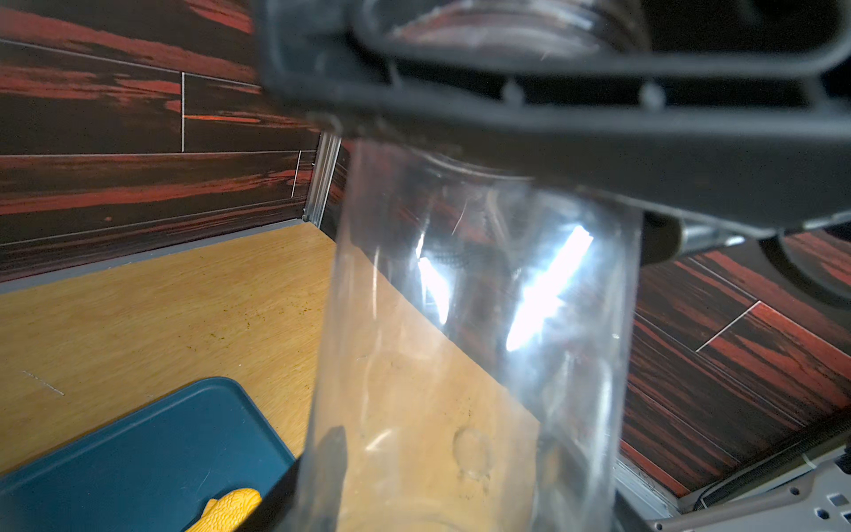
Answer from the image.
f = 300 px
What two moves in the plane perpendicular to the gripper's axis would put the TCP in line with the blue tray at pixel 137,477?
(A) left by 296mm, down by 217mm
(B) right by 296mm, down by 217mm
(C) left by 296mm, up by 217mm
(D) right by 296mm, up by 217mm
A
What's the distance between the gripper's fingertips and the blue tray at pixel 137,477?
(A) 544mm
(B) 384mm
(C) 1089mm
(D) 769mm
B
